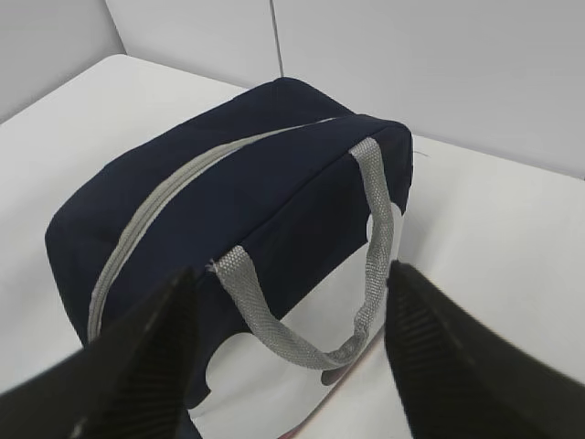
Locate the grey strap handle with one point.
369,256

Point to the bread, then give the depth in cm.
I can't tell, because I don't see any bread.

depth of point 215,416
Maybe 28.4 centimeters.

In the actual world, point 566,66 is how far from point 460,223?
The distance is about 18.2 centimeters.

